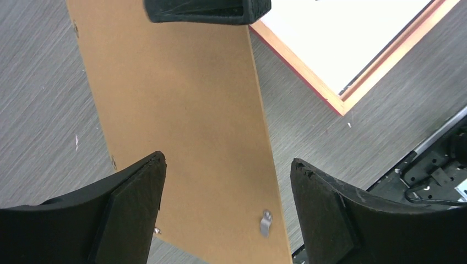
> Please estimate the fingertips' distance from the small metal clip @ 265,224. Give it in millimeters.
71 mm
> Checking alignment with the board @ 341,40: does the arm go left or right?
Right
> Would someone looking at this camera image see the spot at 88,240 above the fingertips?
No
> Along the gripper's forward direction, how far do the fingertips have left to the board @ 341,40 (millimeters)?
233 mm
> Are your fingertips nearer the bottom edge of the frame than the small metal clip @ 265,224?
No
